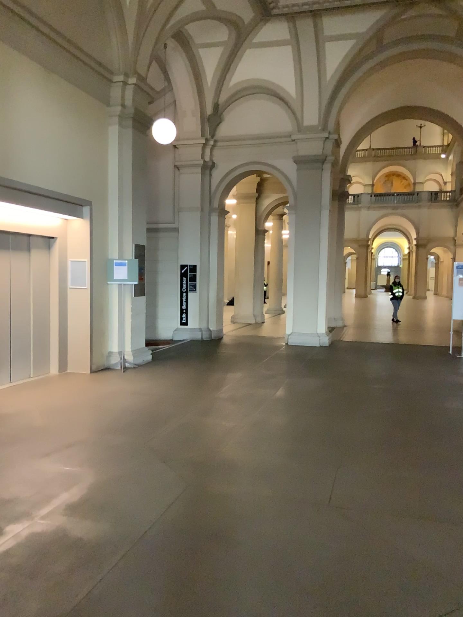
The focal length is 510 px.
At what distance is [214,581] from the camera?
2.62 meters

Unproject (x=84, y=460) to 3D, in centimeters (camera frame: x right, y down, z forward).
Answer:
(-118, 129, 415)

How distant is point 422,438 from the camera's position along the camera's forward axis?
4.82m

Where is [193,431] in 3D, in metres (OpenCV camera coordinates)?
(-0.36, 1.25, 4.93)

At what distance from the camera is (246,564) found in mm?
2766

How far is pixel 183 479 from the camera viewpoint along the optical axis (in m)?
3.84

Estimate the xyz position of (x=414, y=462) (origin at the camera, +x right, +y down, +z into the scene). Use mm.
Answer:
(1534, 1341, 4266)

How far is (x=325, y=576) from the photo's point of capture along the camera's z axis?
8.77 feet

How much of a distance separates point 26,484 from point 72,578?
1.27 metres

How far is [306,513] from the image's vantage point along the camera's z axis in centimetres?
335

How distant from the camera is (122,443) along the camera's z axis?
4.55 meters

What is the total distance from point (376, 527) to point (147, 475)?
67.3 inches

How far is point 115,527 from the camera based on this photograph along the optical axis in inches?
123

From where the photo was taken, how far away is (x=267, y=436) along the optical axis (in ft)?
15.9
